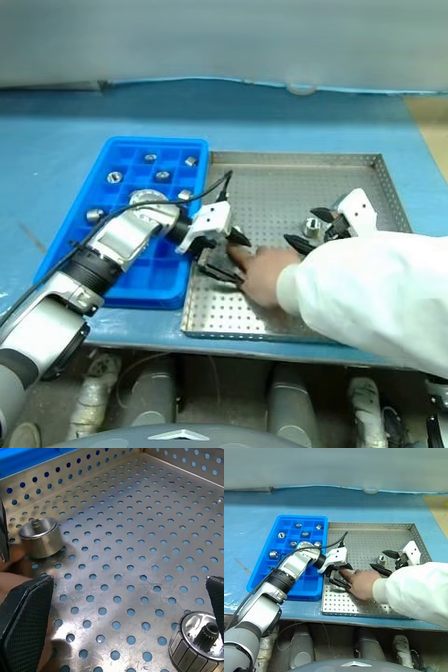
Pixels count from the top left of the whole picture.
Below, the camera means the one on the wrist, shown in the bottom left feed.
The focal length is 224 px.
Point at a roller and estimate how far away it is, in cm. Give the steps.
Pixel: (40, 536)
Endpoints: (35, 519), (46, 557)
Apparent size = √((46 − 35)² + (557 − 519)²) = 40 px
True size ≈ 3.6 cm
Distance from the camera = focal length × true size / apparent size = 224 × 3.6 / 40 = 20.2 cm
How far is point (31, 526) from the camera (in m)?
0.202
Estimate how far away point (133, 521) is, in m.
0.236
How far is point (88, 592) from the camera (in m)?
0.184
